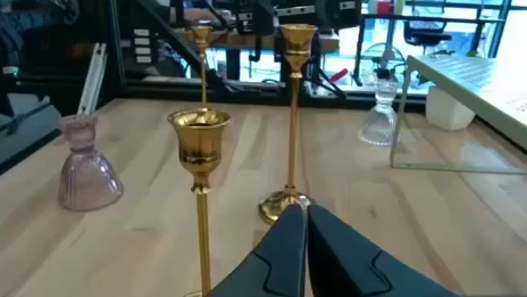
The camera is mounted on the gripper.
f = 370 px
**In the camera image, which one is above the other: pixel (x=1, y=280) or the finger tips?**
the finger tips

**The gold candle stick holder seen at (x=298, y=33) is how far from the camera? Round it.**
roughly 32 cm

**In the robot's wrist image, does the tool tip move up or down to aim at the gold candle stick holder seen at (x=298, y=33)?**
up

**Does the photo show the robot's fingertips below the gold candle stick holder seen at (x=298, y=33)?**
yes

